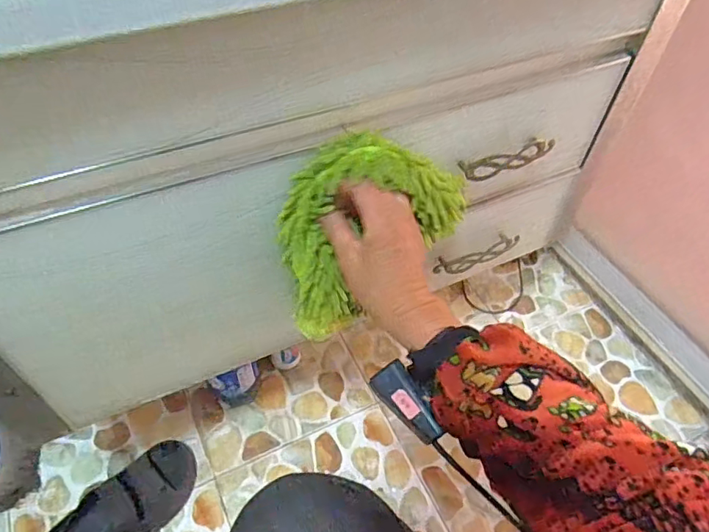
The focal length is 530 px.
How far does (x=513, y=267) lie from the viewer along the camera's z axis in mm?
1145

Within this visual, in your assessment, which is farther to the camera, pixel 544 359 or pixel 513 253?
pixel 513 253

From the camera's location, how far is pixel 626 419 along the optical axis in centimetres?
35.5

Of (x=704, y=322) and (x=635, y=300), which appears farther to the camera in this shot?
(x=635, y=300)

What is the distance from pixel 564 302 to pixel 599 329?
88 millimetres

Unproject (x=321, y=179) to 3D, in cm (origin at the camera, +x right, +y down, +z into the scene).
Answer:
(-2.8, -7.4, 45.1)

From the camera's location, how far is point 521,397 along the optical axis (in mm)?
374

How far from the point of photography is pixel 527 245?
698 millimetres

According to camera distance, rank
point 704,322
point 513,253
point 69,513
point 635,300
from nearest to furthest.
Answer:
point 513,253 < point 69,513 < point 704,322 < point 635,300

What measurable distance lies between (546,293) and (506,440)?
817 millimetres

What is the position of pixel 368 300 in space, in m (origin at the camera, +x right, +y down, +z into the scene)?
(0.012, 0.029, 0.440)

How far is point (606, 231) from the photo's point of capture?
3.483 ft

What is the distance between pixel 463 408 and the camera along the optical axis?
1.296 feet

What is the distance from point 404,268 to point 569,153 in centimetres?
33.6

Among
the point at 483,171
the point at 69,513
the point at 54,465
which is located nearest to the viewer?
the point at 483,171

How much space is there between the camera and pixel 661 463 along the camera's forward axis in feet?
1.051

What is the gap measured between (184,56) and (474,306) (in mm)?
755

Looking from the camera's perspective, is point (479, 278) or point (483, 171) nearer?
point (483, 171)

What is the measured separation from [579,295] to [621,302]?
0.269 ft

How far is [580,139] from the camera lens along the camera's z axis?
63.4cm

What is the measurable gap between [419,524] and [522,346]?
22.21 inches

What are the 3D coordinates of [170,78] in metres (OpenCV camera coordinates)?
(-0.183, -0.187, 0.523)

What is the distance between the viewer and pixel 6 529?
2.646 feet
